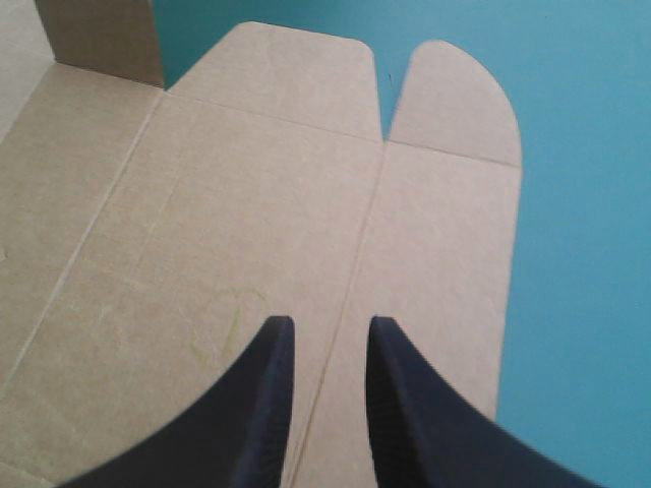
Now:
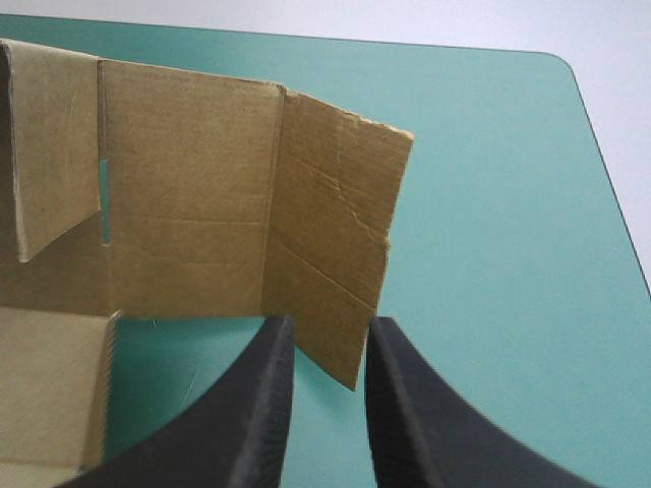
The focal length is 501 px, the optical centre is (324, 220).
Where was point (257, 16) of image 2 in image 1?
out of view
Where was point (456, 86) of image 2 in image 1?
out of view
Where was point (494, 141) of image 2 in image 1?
out of view
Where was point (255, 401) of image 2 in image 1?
on the gripper
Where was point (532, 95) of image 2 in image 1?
out of view
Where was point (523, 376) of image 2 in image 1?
out of view
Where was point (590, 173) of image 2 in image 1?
out of view
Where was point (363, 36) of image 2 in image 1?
out of view
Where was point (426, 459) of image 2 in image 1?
on the gripper
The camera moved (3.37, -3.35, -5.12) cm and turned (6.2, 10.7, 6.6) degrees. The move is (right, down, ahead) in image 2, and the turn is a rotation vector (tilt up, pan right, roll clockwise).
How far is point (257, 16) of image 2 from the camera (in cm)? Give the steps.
Same point in image 1: out of view, so can't triangulate
Estimated depth ≈ 61.0 cm
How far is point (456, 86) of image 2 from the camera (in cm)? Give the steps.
Same point in image 1: out of view, so can't triangulate
Estimated depth ≈ 56.8 cm
